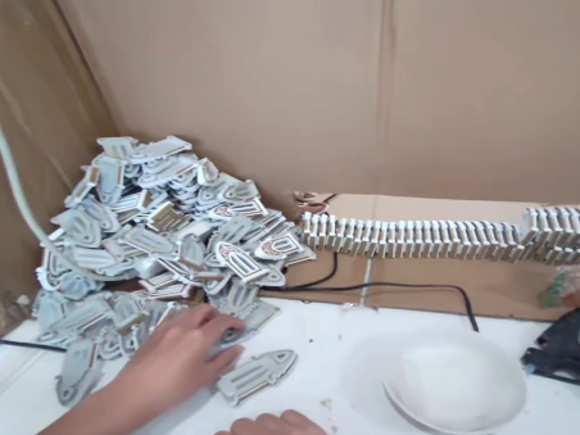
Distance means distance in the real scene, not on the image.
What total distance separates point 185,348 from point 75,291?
0.730 feet

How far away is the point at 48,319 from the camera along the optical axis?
18.79 inches

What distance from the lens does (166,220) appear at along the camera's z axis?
0.509 metres

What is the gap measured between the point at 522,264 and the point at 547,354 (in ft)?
0.557

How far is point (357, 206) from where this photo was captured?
2.179 ft

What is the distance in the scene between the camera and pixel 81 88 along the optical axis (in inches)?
20.08

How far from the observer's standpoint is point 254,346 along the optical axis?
16.87 inches

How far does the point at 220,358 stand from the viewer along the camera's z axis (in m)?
0.394

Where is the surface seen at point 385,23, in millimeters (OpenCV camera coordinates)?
(93, -248, 377)

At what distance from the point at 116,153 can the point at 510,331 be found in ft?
1.697

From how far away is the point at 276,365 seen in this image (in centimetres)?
38.5

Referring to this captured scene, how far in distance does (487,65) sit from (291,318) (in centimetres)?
41.2

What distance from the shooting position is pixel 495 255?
49.7 cm

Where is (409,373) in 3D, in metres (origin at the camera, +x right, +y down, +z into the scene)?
(0.105, 0.180, 0.341)

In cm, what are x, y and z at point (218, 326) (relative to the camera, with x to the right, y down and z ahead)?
(-6.6, 13.8, 39.3)

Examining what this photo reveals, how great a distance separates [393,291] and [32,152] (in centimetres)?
45.6

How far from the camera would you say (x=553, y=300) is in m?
0.409
